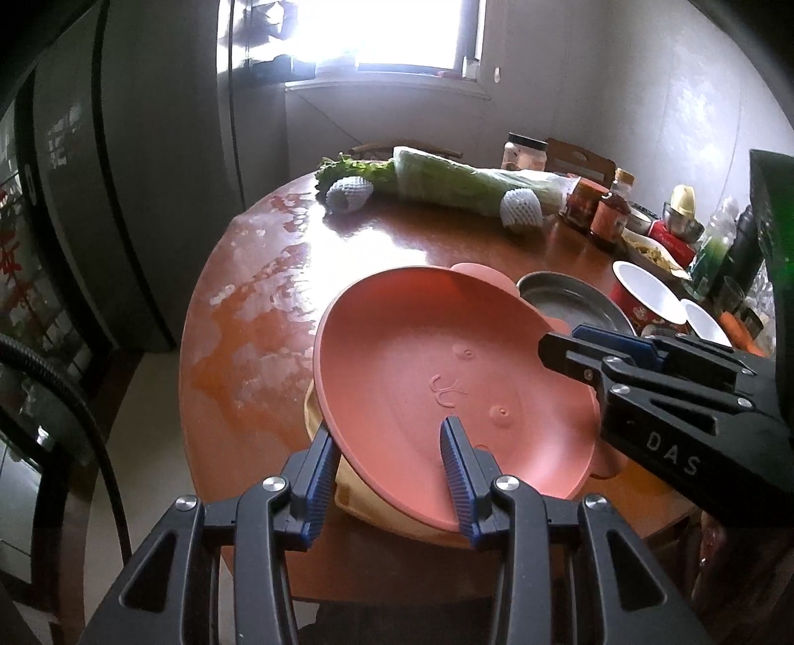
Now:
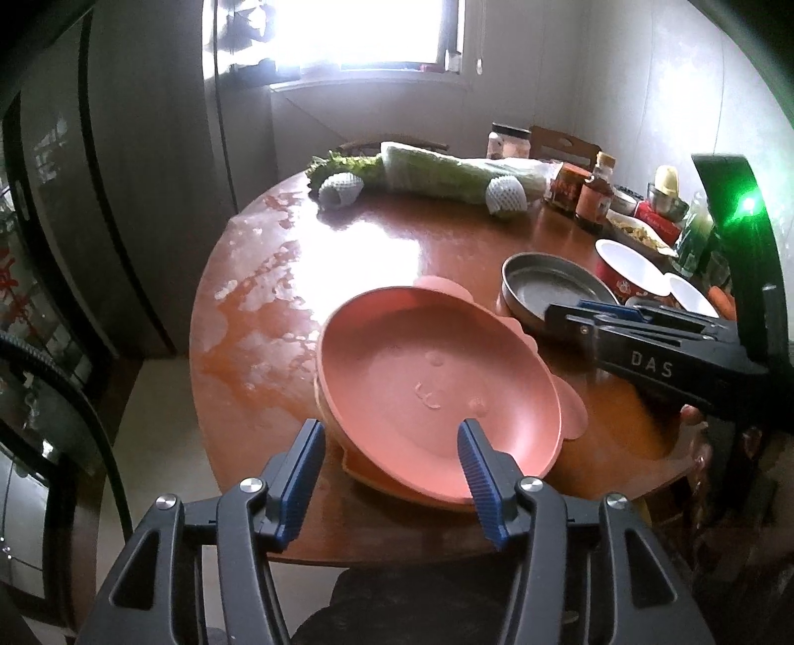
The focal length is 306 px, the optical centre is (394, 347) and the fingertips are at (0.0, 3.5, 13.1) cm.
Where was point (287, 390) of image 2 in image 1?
[278, 411]
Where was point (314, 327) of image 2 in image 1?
[313, 341]
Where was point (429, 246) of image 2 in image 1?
[439, 259]
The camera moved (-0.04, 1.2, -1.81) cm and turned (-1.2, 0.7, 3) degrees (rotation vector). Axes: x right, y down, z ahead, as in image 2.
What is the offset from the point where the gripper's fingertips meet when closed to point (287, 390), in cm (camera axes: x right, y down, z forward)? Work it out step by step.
Match in image 1: (278, 411)
Lens distortion: too large to triangulate
Estimated depth ≈ 20.3 cm
Right of the camera ≈ -7.4 cm
Down from the camera ≈ 3.0 cm
Offset = (right, down, depth) - fingertips = (-7.4, 3.0, 20.3) - (0.0, 3.5, 13.1) = (-7.4, -0.5, 7.2) cm
Between the fingers? no
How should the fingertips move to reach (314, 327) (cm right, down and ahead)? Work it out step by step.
Match in image 1: (313, 341)
Lens distortion: too large to triangulate
Estimated depth ≈ 24.6 cm
Right of the camera = (x - centre x) × depth / focal length = (314 - 394) × 24.6 / 306 = -6.4 cm
Down from the camera = (y - centre y) × depth / focal length = (327 - 347) × 24.6 / 306 = -1.6 cm
Offset = (right, down, depth) - fingertips = (-6.4, -1.6, 24.6) - (0.0, 3.5, 13.1) = (-6.4, -5.1, 11.5) cm
Between the fingers? no
